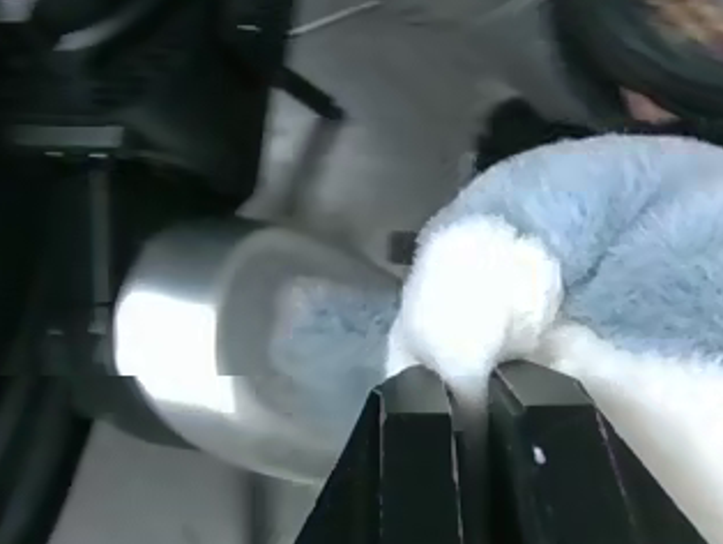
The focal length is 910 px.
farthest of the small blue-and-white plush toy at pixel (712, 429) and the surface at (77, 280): The surface at (77, 280)
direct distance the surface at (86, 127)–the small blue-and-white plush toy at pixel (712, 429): 226 millimetres
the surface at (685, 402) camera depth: 100 millimetres
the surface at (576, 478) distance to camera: 75 millimetres
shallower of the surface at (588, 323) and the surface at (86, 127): The surface at (588, 323)
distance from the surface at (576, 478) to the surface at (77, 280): 265 millimetres
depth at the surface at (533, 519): 70 millimetres
